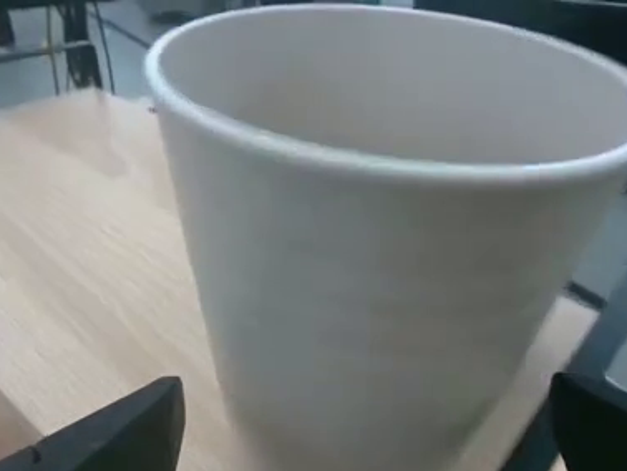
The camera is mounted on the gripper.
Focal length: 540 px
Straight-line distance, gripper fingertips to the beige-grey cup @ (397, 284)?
3.9 cm, roughly.
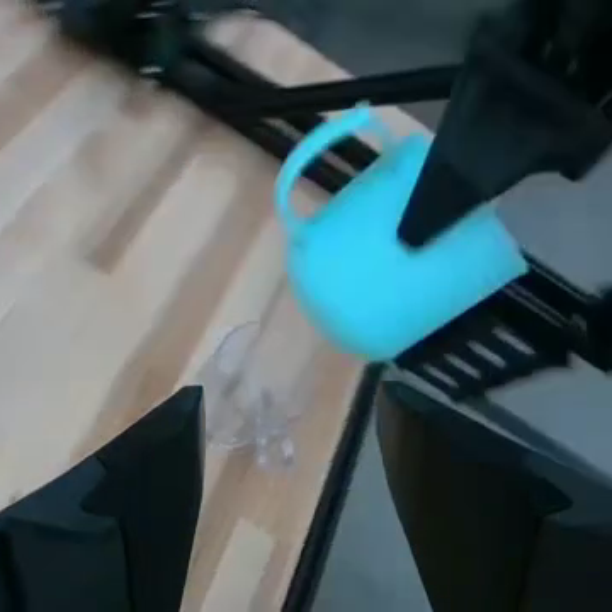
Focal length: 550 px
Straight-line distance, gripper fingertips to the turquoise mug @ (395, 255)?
14.8 cm, roughly.
